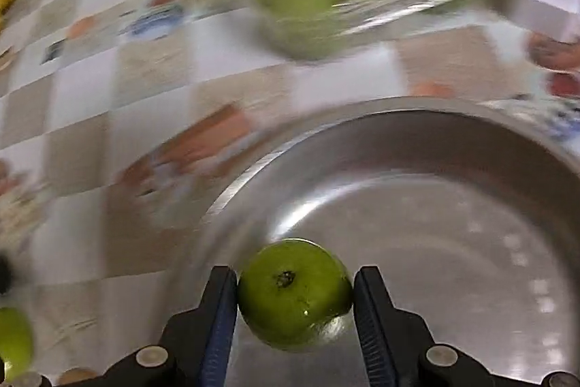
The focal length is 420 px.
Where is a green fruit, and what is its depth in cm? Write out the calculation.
Pixel: (294, 288)
Edges: (256, 334), (328, 252)
Size in pixels = √((328 − 256)² + (334 − 252)²) = 109 px
Actual size ≈ 3.1 cm
Depth = focal length × actual size / size in pixels = 420 × 3.1 / 109 = 11.9 cm
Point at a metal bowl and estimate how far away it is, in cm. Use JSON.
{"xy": [487, 233], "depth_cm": 19.1}
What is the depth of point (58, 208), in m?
0.259
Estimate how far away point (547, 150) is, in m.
0.170
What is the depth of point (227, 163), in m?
0.242
